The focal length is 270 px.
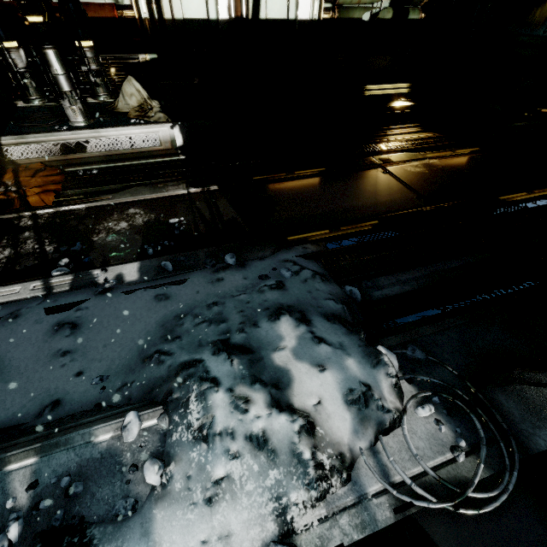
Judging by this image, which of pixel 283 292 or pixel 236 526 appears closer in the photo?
pixel 236 526

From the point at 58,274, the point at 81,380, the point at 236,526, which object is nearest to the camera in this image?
the point at 236,526

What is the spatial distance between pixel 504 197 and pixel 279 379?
4.92 meters

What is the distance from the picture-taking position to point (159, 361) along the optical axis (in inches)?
80.2

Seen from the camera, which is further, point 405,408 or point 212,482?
point 405,408

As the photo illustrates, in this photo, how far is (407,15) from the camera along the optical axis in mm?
6902

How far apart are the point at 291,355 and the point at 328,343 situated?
0.94ft

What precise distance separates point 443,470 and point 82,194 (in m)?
5.43

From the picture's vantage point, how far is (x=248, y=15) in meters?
5.98

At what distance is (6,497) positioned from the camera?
138 cm

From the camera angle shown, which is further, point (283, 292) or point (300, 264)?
point (300, 264)

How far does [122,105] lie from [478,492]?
769 centimetres

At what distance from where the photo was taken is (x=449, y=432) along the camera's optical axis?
1.63 metres

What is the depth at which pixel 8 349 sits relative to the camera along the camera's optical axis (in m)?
2.38

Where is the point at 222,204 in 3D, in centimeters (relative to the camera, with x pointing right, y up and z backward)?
(-77, 104, -415)

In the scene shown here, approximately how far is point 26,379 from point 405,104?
8389 mm

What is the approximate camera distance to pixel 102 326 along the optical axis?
256cm

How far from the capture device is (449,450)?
1564 millimetres

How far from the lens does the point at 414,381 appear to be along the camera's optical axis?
72.6 inches

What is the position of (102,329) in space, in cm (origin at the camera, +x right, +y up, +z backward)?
(-158, -52, -253)

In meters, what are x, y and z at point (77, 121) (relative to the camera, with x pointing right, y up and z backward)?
(-3.65, 2.83, -5.09)

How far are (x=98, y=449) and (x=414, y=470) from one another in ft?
5.76

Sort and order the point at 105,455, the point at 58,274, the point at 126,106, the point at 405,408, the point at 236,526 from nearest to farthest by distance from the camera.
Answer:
the point at 236,526 < the point at 105,455 < the point at 405,408 < the point at 58,274 < the point at 126,106
